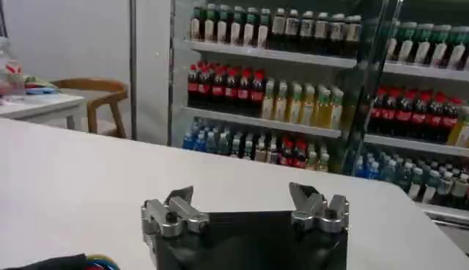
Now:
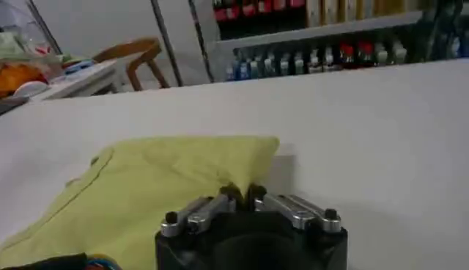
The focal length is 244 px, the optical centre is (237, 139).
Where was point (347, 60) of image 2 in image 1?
[286, 151]
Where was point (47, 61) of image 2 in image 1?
[10, 79]
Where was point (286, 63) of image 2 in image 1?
[238, 140]
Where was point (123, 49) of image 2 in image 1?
[88, 84]
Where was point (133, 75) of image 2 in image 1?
[93, 112]
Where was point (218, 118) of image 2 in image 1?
[181, 180]
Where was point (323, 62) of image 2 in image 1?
[268, 148]
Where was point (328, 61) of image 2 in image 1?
[272, 148]
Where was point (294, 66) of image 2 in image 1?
[245, 145]
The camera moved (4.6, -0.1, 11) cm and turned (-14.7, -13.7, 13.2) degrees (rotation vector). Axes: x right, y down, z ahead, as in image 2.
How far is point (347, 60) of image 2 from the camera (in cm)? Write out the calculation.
In image 1: (286, 151)
Lens distortion: small
Corrected for the turn = (286, 151) rotated by (14.7, 13.7, -13.2) degrees = (347, 66)
Parallax in y = 66 - 60 = 6 px, too small to triangulate
Depth by eye ~ 110.7 cm
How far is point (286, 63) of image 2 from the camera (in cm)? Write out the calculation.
In image 1: (238, 140)
Lens distortion: small
Corrected for the turn = (238, 140) rotated by (14.7, 13.7, -13.2) degrees = (291, 68)
Parallax in x = 291 - 286 = 5 px, too small to triangulate
Depth by eye ~ 121.4 cm
